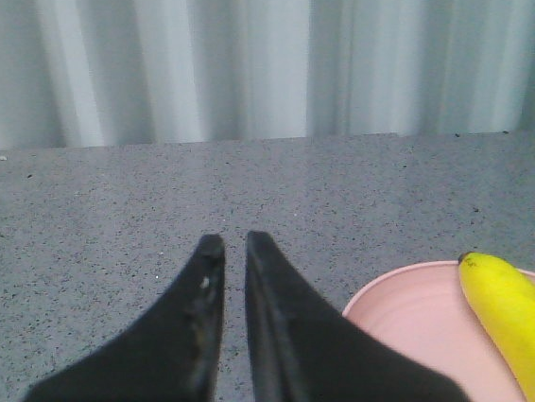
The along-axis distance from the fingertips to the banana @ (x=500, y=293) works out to 149 mm.
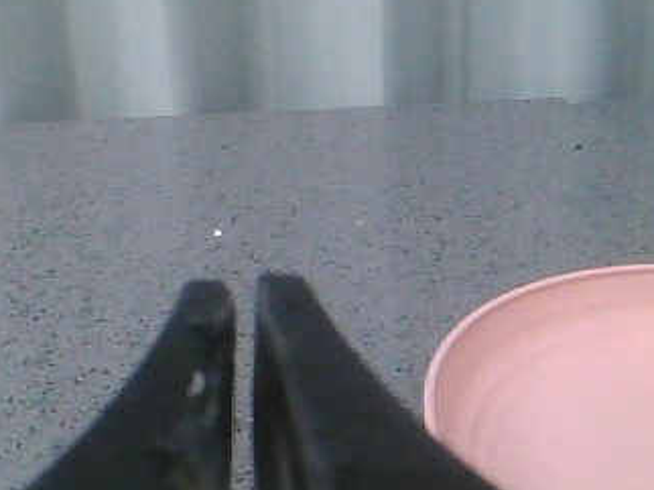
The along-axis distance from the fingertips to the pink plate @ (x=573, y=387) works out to 203 mm.
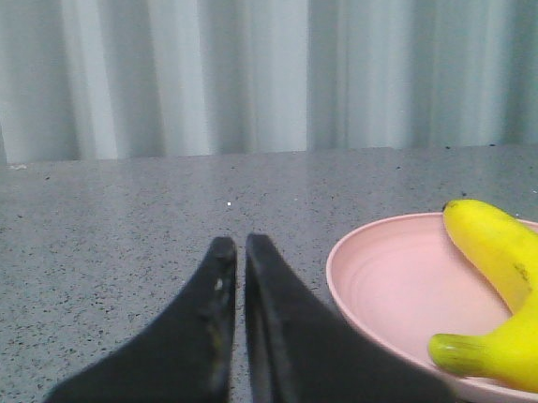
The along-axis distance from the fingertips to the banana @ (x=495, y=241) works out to 164 mm.
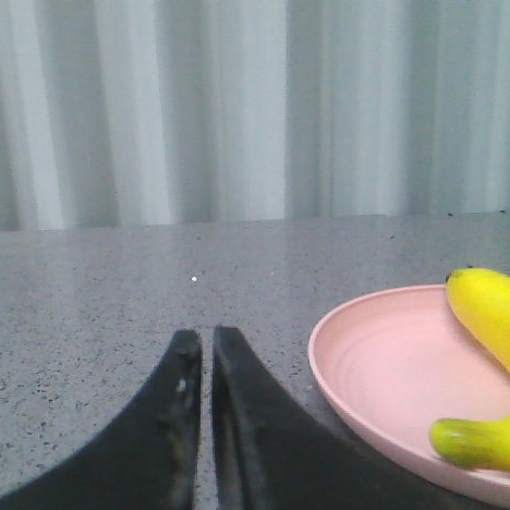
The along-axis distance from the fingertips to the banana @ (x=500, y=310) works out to 171 mm.
